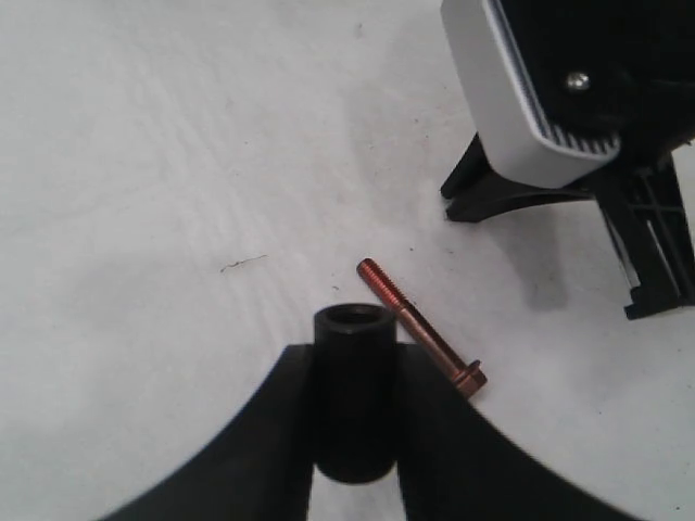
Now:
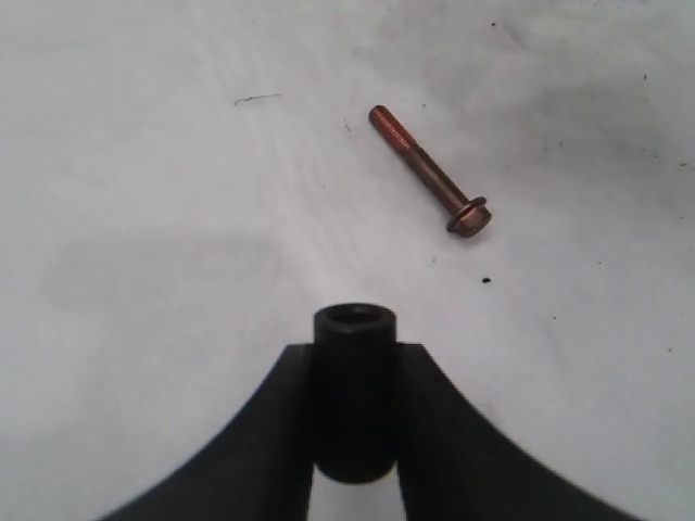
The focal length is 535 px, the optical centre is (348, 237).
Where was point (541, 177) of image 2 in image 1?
[532, 320]
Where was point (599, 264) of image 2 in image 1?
[597, 416]
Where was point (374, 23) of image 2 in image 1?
[357, 164]
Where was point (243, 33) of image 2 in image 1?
[229, 190]
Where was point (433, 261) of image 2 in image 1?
hidden
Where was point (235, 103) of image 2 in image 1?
[221, 270]
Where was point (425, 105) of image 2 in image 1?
[411, 250]
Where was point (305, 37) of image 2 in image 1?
[290, 187]
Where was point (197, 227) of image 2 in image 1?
[184, 419]
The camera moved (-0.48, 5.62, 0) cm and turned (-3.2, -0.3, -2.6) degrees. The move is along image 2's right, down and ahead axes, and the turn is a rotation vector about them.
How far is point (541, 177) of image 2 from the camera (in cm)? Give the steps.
In image 1: (532, 320)
Lens distortion: small
Without the rotation = (532, 320) rotated by (3.2, 0.3, 2.6) degrees = (530, 298)
Parallax in y = 298 - 177 = 121 px
Pixels from centre = 298 - 237 = 61 px
Depth = (focal length · move down - pixels from centre · move ahead) / parallax = (535 · 5.62 - 61 · 0) / 121 = (3006.7 - 0) / 121 = 3006.7 / 121 = 24.8 cm
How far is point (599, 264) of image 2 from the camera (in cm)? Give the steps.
In image 1: (597, 416)
Lens distortion: small
Without the rotation = (597, 416) rotated by (3.2, 0.3, 2.6) degrees = (588, 395)
Parallax in y = 395 - 264 = 131 px
Pixels from centre = 395 - 237 = 158 px
Depth = (focal length · move down - pixels from centre · move ahead) / parallax = (535 · 5.62 - 158 · 0) / 131 = (3006.7 - 0) / 131 = 3006.7 / 131 = 23.0 cm
